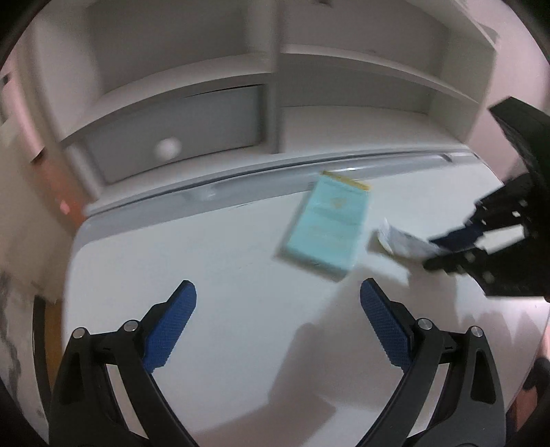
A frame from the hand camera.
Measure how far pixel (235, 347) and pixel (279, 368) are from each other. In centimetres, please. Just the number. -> 3.3
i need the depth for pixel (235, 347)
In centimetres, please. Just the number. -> 12.5
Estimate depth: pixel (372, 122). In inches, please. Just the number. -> 12.8
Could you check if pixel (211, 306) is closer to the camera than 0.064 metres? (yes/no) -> No
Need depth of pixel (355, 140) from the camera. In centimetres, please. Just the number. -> 27.9
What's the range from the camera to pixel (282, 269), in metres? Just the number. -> 0.162
